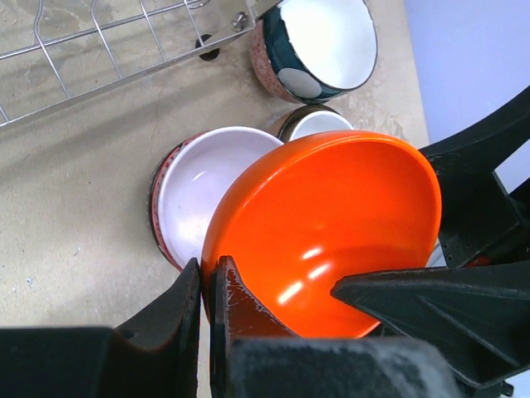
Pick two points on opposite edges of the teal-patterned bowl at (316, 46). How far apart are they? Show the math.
True size: about 12.3 cm
Edge pixels: (251, 51), (377, 51)
Size in pixels = 377 - 251 = 126 px
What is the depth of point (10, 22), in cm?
24.5
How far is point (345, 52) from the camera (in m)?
0.323
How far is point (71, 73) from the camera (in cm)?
26.9
